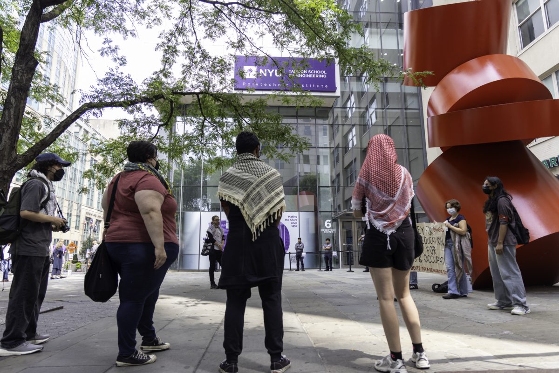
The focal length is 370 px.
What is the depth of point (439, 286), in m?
7.234
